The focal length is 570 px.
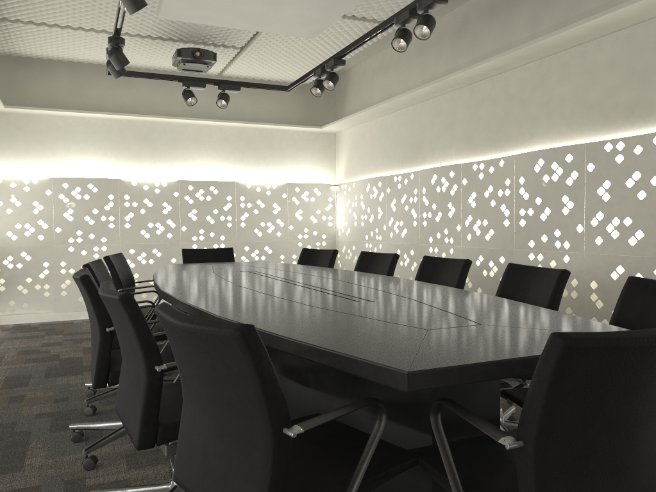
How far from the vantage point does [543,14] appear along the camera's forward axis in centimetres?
373

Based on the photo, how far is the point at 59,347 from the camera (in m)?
4.42

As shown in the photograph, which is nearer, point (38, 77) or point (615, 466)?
point (615, 466)

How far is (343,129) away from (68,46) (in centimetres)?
291

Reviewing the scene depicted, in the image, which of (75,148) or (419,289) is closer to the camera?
(419,289)

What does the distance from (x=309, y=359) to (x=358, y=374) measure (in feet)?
0.59

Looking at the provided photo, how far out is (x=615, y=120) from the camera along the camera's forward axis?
10.7 feet

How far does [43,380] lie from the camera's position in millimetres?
3482

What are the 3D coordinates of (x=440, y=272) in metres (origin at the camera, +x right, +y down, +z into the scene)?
(0.62, 0.15, 3.12)

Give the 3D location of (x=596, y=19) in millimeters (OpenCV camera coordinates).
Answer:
(1430, -1207, 3031)

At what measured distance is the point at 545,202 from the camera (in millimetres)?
3661

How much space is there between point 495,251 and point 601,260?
2.98 ft

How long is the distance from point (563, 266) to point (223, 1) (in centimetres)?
255

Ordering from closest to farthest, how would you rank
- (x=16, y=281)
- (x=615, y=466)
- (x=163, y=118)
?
(x=615, y=466), (x=16, y=281), (x=163, y=118)

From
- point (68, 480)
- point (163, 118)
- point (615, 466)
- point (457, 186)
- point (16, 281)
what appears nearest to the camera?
point (615, 466)

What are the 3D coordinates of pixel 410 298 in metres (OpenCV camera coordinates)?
(0.31, 0.20, 2.16)

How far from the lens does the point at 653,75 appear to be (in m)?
3.03

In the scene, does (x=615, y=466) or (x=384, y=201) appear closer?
(x=615, y=466)

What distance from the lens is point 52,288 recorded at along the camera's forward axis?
5478 mm

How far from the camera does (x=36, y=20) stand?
430 cm

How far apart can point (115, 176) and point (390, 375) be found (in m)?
5.29

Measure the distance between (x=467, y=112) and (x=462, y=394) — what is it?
11.1ft

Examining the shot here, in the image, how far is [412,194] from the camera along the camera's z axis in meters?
5.12
